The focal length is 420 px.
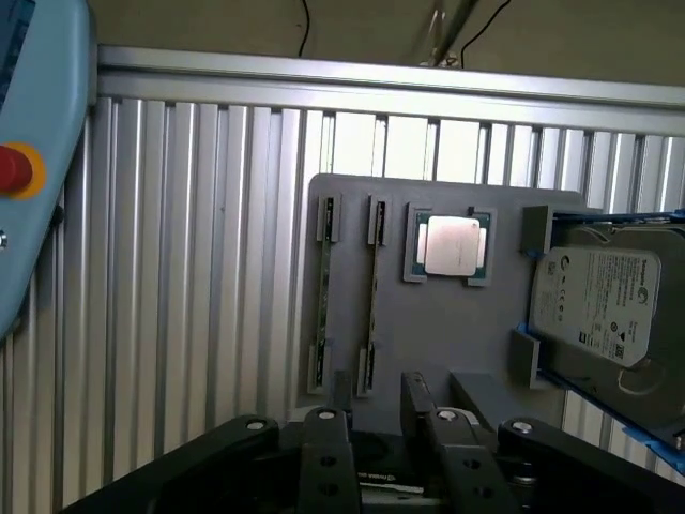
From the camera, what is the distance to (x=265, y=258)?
328 millimetres

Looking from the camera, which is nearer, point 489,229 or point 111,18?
point 489,229

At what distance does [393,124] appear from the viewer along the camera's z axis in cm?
31.9

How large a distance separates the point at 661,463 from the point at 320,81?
0.408 m

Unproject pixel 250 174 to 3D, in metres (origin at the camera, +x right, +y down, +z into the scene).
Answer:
(-0.069, -0.067, 0.321)

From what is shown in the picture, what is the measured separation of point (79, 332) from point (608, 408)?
36.5cm

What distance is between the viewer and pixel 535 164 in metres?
0.324

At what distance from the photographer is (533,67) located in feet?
3.763

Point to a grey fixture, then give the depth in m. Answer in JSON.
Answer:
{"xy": [428, 343], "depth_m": 0.322}

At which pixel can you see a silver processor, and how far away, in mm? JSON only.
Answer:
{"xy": [450, 244], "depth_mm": 303}

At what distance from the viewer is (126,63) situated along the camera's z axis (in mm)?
312

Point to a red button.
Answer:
(13,170)

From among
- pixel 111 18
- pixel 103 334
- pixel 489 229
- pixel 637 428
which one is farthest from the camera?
pixel 111 18

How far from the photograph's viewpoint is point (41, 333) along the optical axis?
0.327 m

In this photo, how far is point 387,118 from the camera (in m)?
0.320

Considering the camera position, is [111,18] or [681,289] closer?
[681,289]

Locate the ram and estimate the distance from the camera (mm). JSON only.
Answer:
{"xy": [374, 292], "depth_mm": 316}

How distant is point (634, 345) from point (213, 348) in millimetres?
276

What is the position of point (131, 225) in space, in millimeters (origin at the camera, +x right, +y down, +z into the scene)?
(-162, -28, 323)

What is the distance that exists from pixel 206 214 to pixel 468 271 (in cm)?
20.1

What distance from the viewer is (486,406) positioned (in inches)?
10.18
